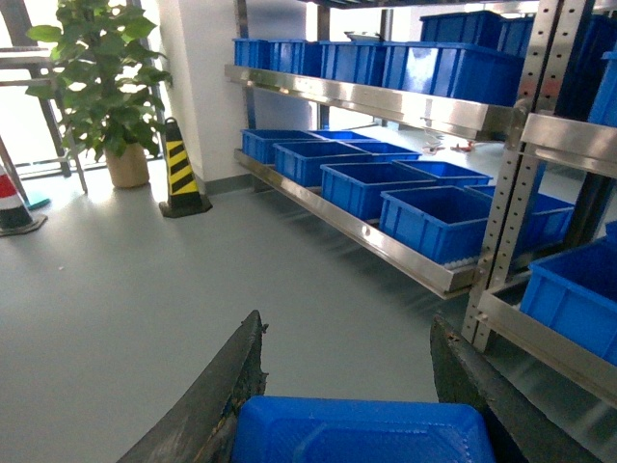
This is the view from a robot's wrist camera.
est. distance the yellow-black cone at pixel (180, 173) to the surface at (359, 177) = 1.2 m
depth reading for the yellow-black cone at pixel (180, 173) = 2.6 m
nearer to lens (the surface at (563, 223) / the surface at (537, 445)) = The surface at (537, 445)
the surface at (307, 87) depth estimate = 1.7 m
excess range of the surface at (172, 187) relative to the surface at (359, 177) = 0.6 m
